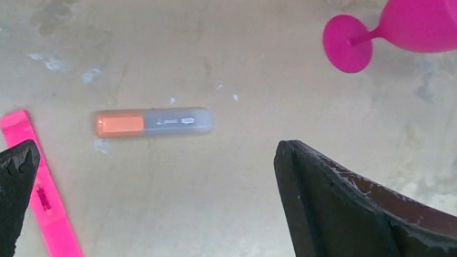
L/R of the marker at (154,123) w.r.t. gripper: left
gripper advance to level with the marker at (154,123): 149 millimetres
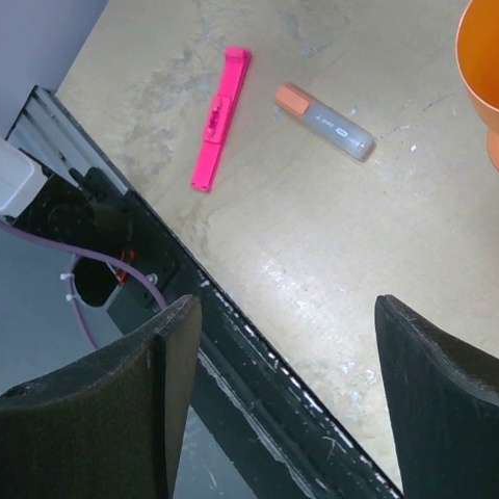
L/R of the pink marker at (220,115) w.r.t. gripper: left
gripper advance to level with the orange cap at (293,100): 317 millimetres
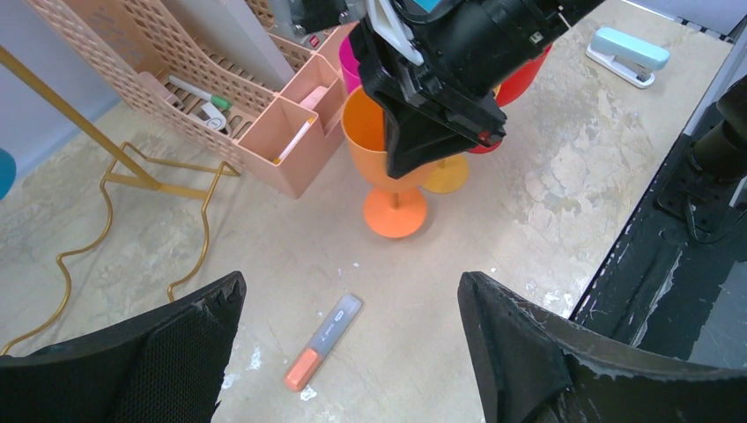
L/R of the orange cap at (303,369) w.r.t. gripper: left
gripper advance to level with the orange cap at (303,369): 68 millimetres
